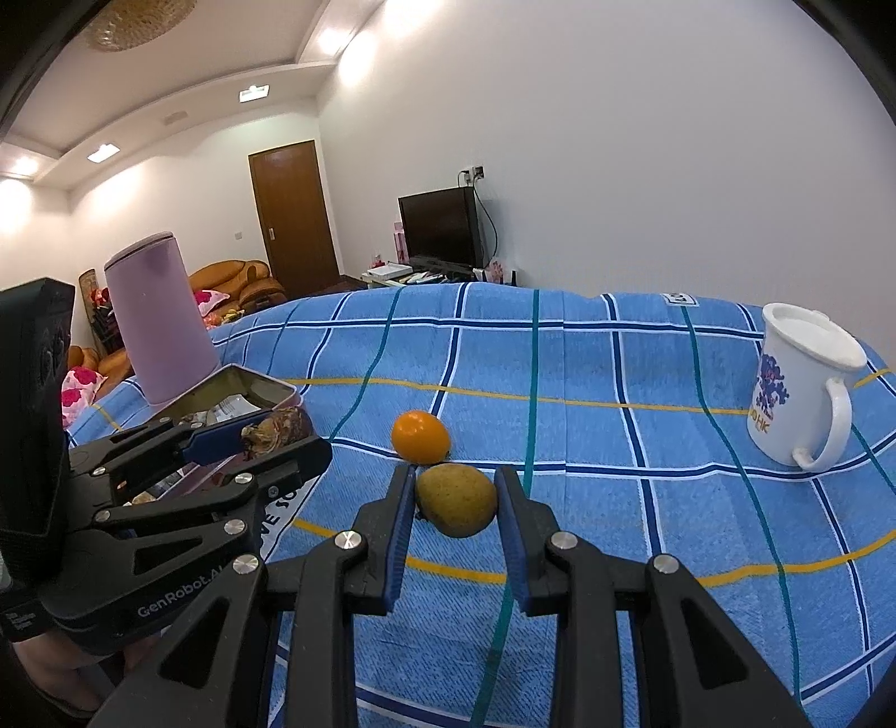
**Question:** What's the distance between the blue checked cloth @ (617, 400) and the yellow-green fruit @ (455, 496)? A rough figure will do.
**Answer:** About 21 centimeters.

